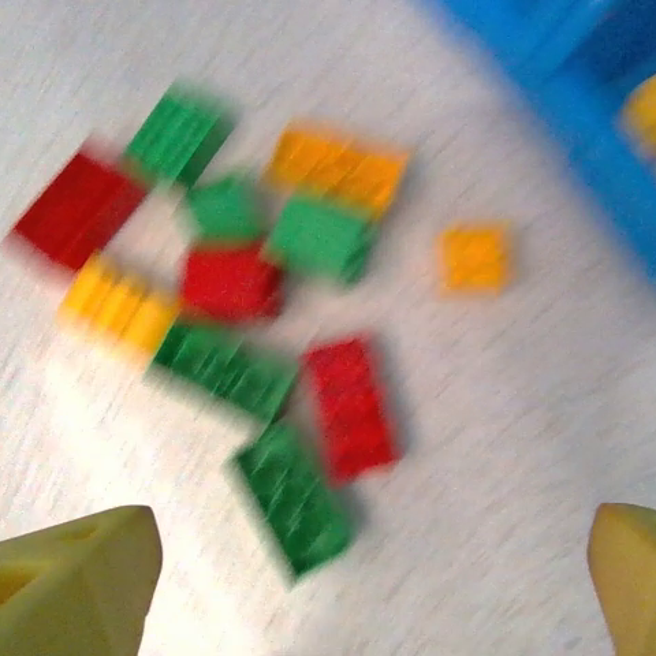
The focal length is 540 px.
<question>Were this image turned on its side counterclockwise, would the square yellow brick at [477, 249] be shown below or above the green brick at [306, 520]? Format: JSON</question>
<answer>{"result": "above"}</answer>
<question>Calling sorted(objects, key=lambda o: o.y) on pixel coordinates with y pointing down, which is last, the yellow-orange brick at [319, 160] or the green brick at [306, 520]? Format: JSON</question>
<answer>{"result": "the green brick"}</answer>
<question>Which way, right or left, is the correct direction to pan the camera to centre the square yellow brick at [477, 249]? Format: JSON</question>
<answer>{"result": "right"}</answer>
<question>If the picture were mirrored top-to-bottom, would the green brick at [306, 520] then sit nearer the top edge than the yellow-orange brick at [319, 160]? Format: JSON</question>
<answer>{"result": "yes"}</answer>
